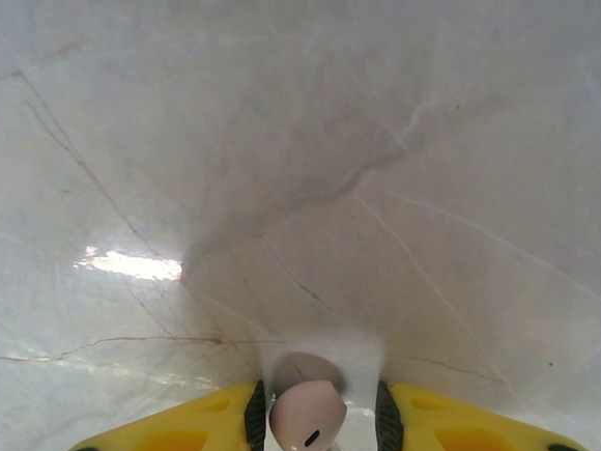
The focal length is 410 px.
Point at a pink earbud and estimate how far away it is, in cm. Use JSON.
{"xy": [308, 415], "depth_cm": 8.3}
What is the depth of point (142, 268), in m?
0.079
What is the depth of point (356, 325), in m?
0.083
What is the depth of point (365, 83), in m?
0.062
